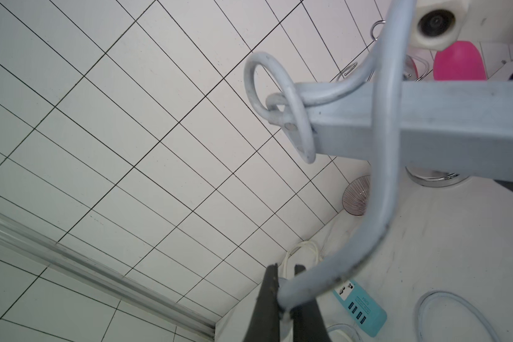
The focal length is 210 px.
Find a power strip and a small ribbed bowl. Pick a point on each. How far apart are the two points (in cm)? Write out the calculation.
Power strip: at (365, 311), depth ≈ 36.8 cm
Small ribbed bowl: at (354, 197), depth ≈ 55.1 cm
Difference across the image ≈ 16.1 cm
Depth difference = 55.1 - 36.8 = 18.3 cm
Distance = sqrt(difference across the image^2 + depth difference^2) = sqrt(16.1^2 + 18.3^2) = 24.4 cm
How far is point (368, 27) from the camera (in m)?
0.460
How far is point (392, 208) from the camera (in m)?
0.064
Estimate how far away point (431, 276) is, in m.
0.366
